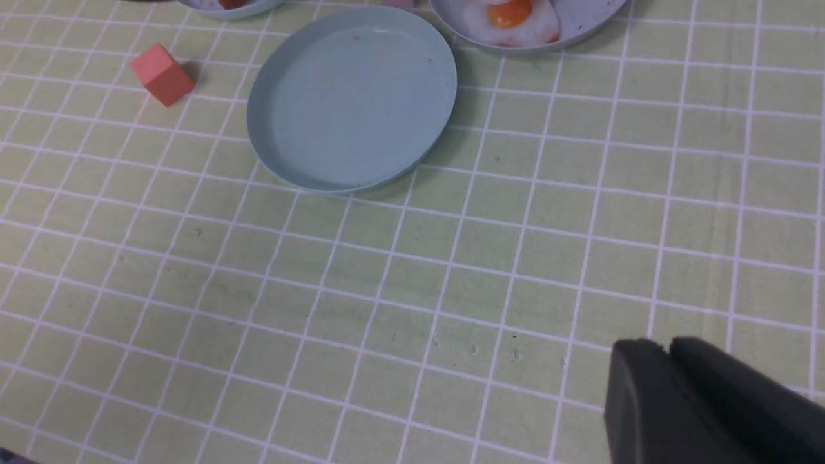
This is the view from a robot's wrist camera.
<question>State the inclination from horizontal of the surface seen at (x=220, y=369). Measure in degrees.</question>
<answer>~0 degrees.</answer>
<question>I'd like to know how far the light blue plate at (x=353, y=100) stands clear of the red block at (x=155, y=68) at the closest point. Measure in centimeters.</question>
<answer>~7.5cm.</answer>
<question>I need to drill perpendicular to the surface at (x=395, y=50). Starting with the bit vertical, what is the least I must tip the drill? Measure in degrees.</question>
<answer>~3 degrees.</answer>
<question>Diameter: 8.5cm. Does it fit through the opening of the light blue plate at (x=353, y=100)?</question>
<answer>Yes.</answer>
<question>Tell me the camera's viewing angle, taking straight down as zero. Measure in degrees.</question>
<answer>~27 degrees.</answer>
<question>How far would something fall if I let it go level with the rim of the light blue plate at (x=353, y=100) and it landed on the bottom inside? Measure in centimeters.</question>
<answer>~1.5cm.</answer>
